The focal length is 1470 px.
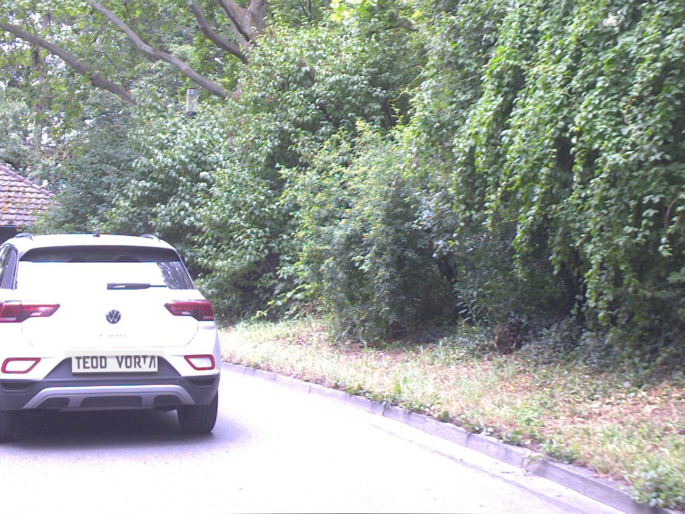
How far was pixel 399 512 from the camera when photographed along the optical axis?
8.19 metres

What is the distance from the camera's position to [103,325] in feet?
33.1

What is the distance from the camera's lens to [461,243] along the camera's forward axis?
1617 centimetres

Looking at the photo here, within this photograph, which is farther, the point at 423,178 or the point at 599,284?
the point at 423,178

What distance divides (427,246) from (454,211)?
1.03m

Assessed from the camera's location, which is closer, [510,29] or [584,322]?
[510,29]

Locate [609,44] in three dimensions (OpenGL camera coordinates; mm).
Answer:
(1983, 1562, -10868)

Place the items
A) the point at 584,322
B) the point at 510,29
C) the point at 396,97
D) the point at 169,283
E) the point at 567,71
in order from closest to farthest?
the point at 169,283 < the point at 567,71 < the point at 510,29 < the point at 584,322 < the point at 396,97

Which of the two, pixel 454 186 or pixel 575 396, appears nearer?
pixel 575 396

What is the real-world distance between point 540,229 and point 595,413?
8.57ft

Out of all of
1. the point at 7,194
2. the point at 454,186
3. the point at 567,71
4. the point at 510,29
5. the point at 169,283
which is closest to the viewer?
the point at 169,283

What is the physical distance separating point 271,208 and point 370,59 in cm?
241

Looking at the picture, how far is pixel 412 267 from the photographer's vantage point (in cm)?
1583

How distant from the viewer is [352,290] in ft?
56.4

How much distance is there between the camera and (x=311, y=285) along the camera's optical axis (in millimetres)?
19244

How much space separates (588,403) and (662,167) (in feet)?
6.34

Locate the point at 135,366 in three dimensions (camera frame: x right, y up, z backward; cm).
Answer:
(-142, -75, -1011)

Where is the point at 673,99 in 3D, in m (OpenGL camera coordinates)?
(2.39, 1.13, -10.61)

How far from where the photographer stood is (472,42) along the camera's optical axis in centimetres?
1342

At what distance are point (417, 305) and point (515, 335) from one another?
197cm

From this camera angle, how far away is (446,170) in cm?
1392

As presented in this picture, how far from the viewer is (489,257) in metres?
16.0

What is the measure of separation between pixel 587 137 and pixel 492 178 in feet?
7.05
